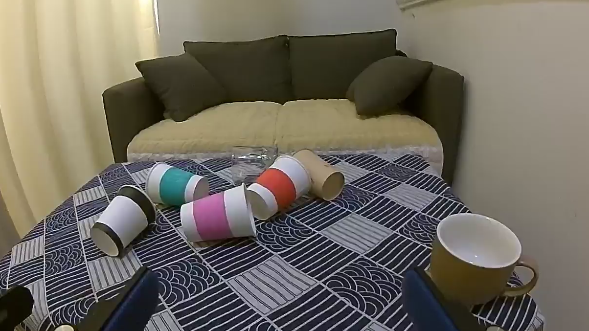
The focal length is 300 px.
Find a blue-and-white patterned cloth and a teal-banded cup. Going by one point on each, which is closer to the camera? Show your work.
Blue-and-white patterned cloth: at (290, 319), depth ≈ 27.5 cm
Teal-banded cup: at (173, 187), depth ≈ 47.0 cm
Compare the depths: 27.5 < 47.0
Answer: blue-and-white patterned cloth
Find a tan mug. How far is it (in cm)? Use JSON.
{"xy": [483, 277], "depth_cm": 22.3}
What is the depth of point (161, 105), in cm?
123.7
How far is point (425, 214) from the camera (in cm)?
42.7
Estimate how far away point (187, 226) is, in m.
0.380
